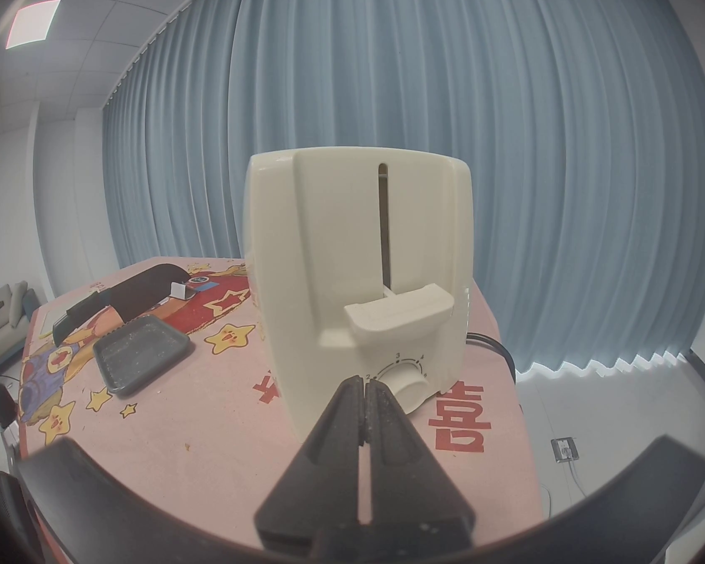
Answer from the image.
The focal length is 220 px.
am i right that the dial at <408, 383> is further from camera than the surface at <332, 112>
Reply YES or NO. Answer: NO
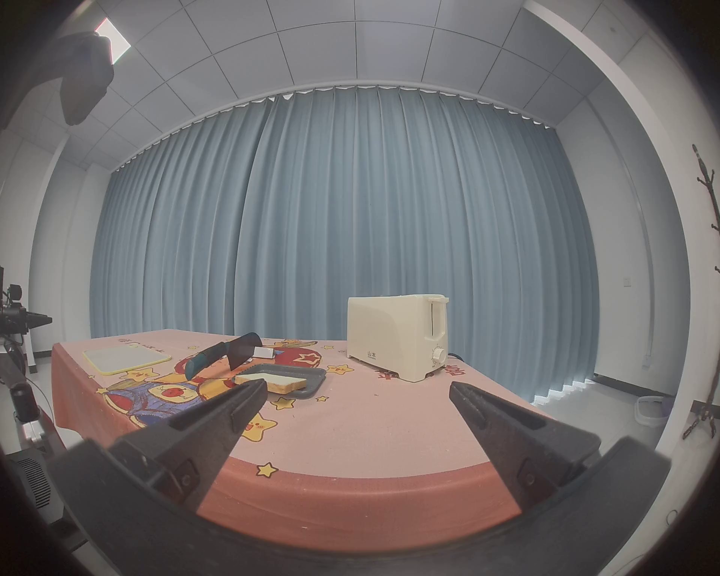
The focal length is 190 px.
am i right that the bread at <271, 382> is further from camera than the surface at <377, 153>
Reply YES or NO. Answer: NO
